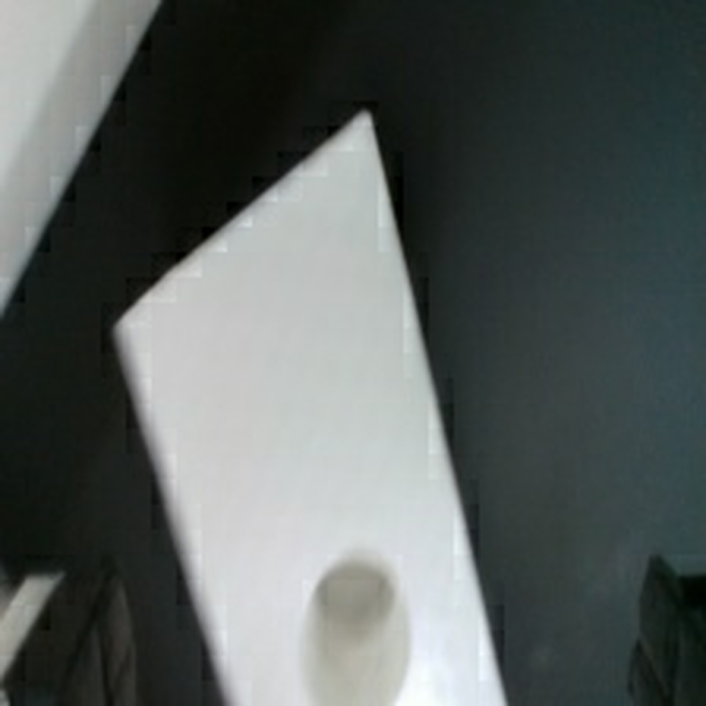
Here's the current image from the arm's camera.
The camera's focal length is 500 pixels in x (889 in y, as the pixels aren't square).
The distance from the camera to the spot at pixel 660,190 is 13.4 centimetres.
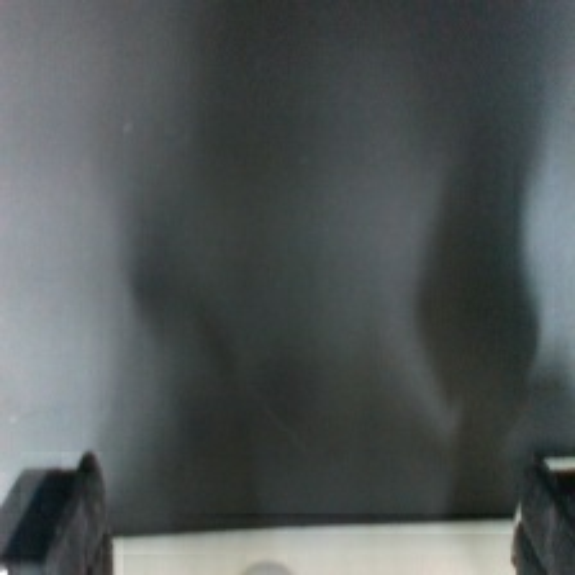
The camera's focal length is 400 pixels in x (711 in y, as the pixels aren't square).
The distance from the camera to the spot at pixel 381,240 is 7.9 centimetres.
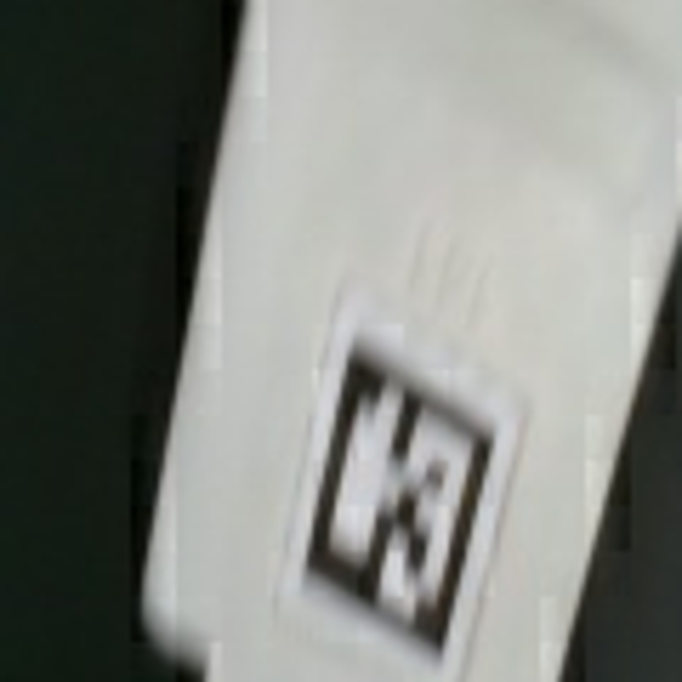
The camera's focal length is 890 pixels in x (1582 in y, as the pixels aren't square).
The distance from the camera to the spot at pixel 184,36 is 12.0 centimetres.
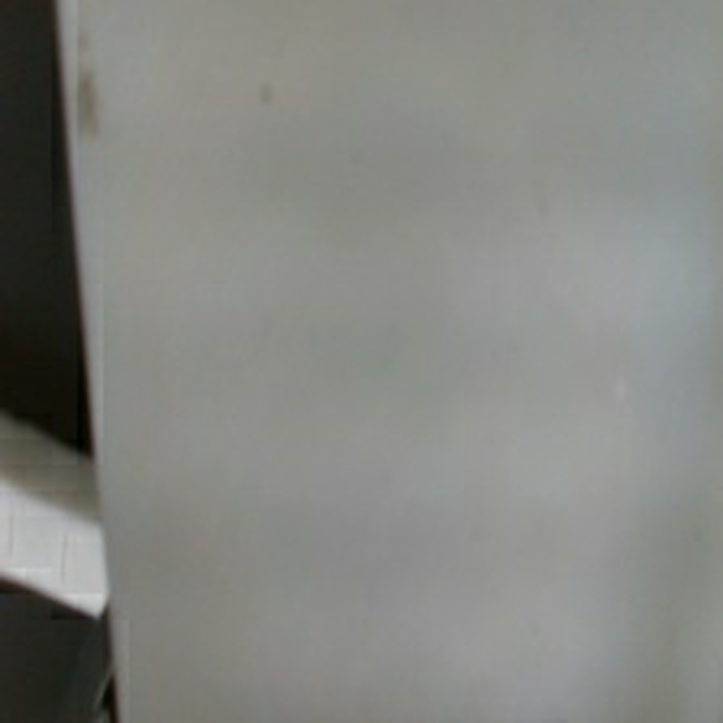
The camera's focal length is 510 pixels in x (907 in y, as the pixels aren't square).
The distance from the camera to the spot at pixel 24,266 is 21.1 centimetres.
